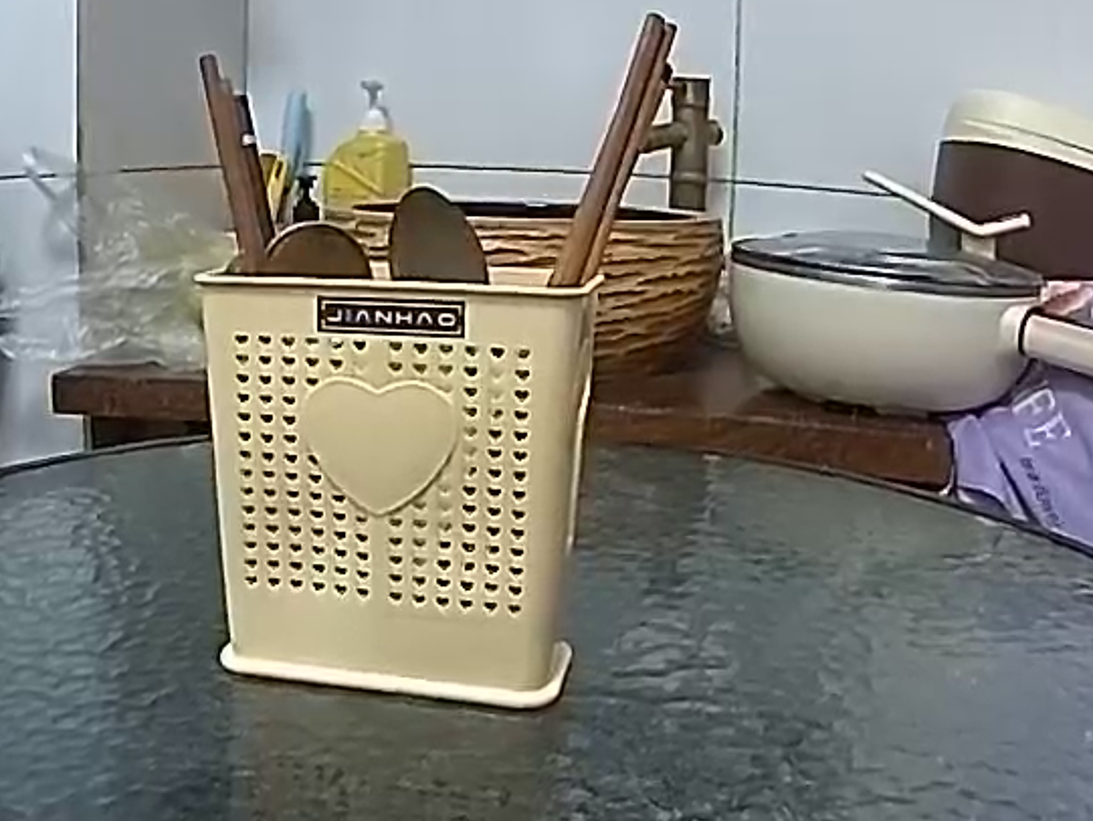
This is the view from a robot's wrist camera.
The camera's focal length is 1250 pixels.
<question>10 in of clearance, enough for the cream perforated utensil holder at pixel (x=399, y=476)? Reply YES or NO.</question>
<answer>YES</answer>
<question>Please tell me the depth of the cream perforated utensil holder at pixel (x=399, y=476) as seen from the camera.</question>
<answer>45 cm</answer>
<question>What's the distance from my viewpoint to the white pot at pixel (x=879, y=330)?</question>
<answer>92 cm</answer>
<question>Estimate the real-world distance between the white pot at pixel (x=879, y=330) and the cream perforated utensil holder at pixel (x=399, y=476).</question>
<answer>62 cm</answer>
